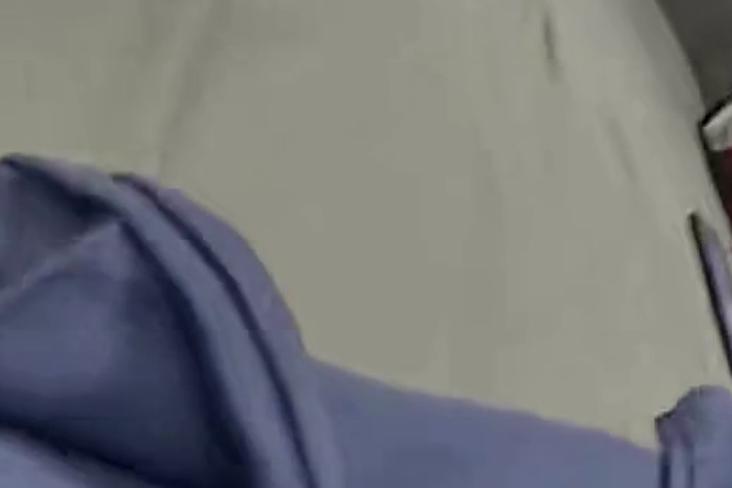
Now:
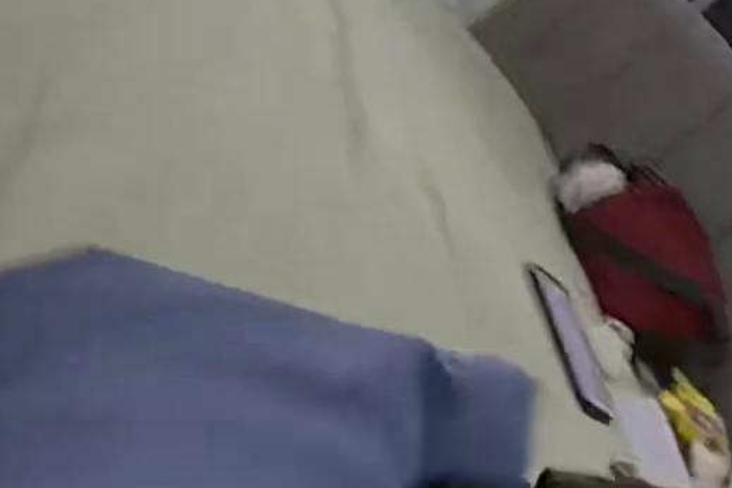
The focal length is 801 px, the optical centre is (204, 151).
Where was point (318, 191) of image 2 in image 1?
[518, 119]
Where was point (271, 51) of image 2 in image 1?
out of view
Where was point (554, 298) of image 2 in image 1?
[712, 251]
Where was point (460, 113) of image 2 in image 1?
[622, 34]
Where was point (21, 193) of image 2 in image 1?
[200, 116]
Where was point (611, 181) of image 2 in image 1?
out of view
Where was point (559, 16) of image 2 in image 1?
out of view
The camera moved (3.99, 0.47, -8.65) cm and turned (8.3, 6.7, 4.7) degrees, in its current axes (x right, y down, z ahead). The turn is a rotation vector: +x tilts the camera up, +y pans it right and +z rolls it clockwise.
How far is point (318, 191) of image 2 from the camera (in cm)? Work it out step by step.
Same point in image 1: (518, 119)
Lens distortion: too large to triangulate
Depth ≈ 46.0 cm
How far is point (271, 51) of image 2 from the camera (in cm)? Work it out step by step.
Same point in image 1: out of view, so can't triangulate
Depth ≈ 54.3 cm
